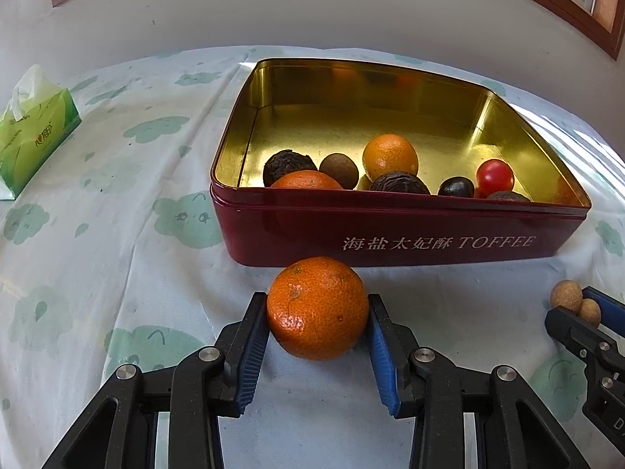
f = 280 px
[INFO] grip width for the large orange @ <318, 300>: 38 millimetres.
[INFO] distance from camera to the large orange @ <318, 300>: 97 millimetres.
